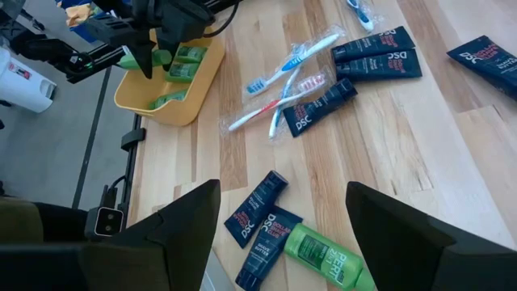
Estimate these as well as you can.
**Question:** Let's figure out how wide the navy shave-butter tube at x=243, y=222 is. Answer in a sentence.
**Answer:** The width of the navy shave-butter tube at x=243, y=222 is 1.3 in.

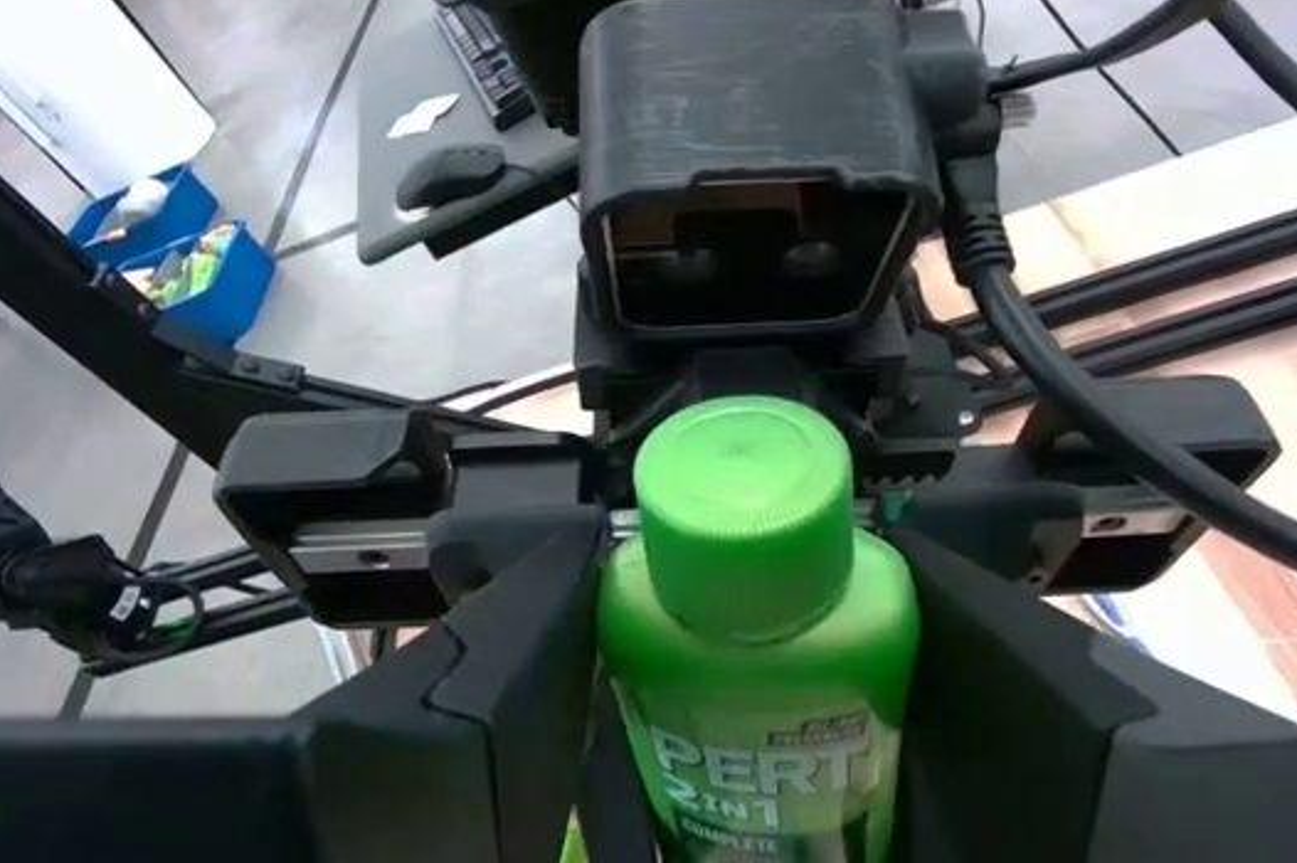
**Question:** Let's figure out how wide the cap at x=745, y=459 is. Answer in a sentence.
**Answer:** The width of the cap at x=745, y=459 is 0.8 in.

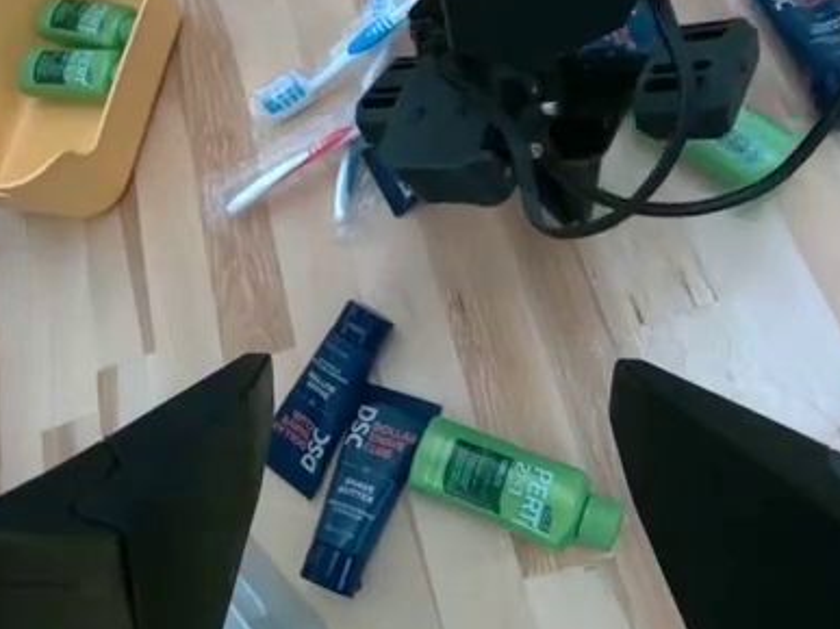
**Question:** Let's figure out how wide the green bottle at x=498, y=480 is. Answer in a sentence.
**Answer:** The width of the green bottle at x=498, y=480 is 1.3 in.

